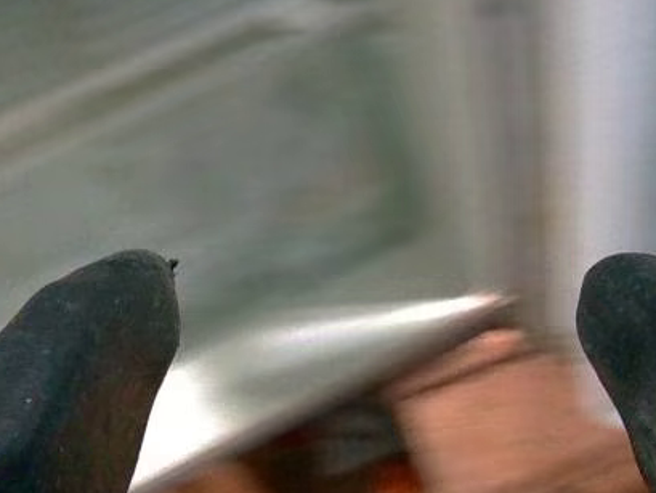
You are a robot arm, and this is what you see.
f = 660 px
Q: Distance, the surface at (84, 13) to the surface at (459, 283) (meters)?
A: roughly 0.334 meters
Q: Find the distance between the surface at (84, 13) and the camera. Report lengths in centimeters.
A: roughly 44.7 centimeters
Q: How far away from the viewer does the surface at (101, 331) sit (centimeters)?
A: roughly 7.2 centimeters
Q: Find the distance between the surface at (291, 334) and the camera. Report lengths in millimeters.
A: roughly 527 millimeters
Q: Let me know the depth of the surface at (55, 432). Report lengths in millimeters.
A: roughly 63 millimeters
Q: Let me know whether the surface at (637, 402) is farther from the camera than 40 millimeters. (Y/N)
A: Y
